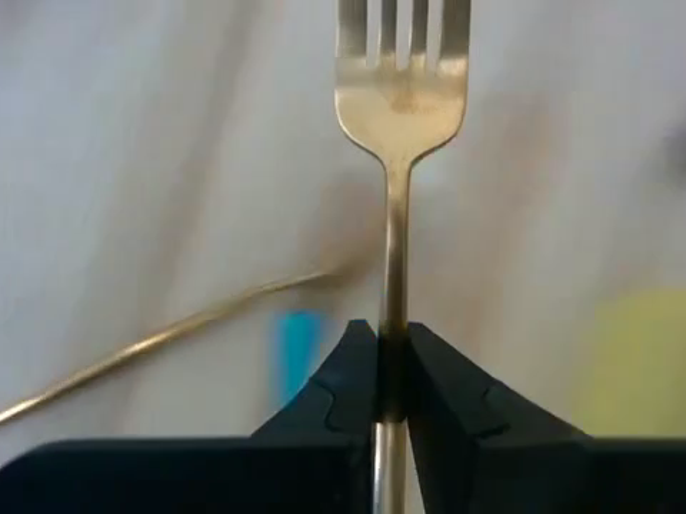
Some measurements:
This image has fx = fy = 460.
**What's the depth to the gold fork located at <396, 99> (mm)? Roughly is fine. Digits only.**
100

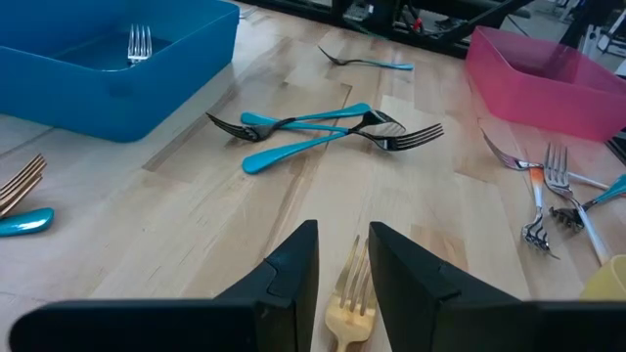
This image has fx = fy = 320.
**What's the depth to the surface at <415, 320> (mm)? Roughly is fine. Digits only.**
69

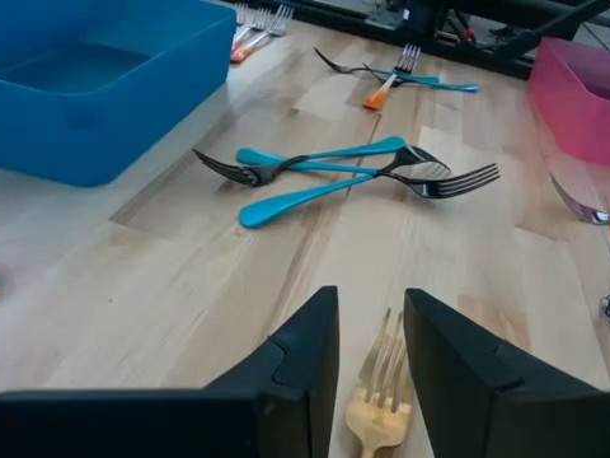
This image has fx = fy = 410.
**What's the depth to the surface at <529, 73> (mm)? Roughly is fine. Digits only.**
621

